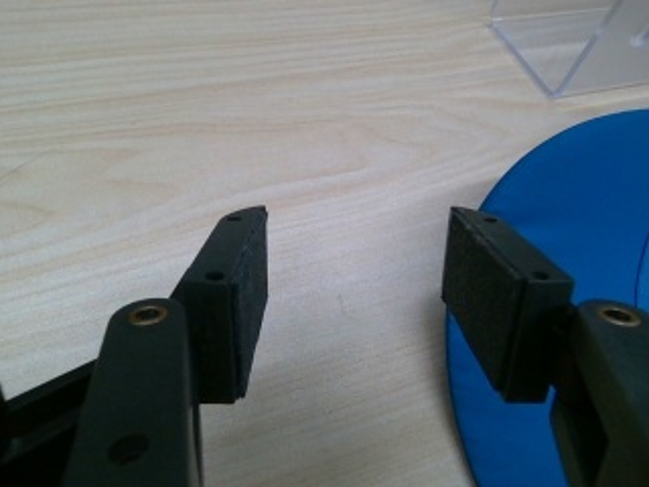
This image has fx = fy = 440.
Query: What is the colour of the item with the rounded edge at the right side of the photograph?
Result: Blue.
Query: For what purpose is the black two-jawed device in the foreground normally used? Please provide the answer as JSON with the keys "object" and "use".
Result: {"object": "gripper", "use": "grasping and holding objects"}
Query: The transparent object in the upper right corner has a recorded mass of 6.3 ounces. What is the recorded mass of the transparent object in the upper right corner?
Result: 6.3 ounces.
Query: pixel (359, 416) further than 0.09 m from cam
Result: yep
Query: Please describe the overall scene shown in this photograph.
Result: The open black jaws of a gripper are seen above a pale surface with a wood-grain pattern. A blue item with a rounded edge lies partly in view on the right, beneath one of the jaws. Part of a clear, transparent object with straight edges is visible in the upper right corner.
